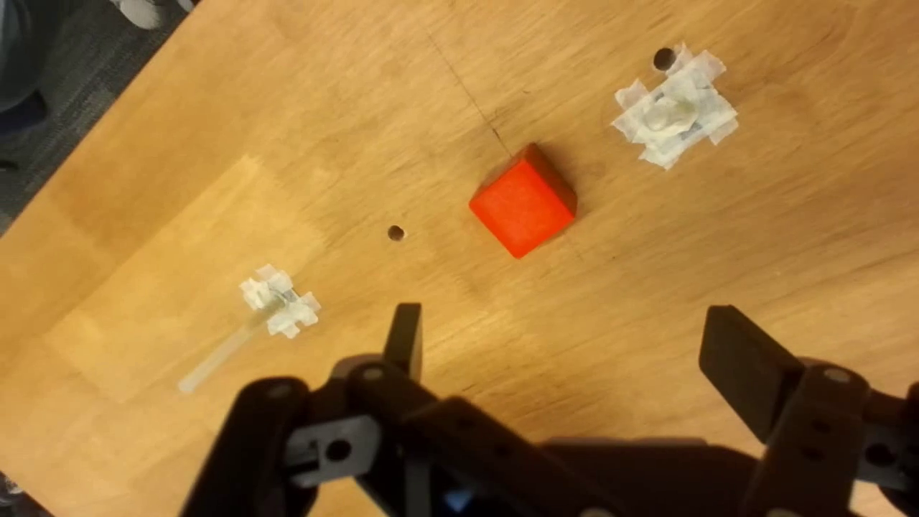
The true width of the orange block is 4.2 cm.
The distance from the camera to the orange block is 24.3 cm.
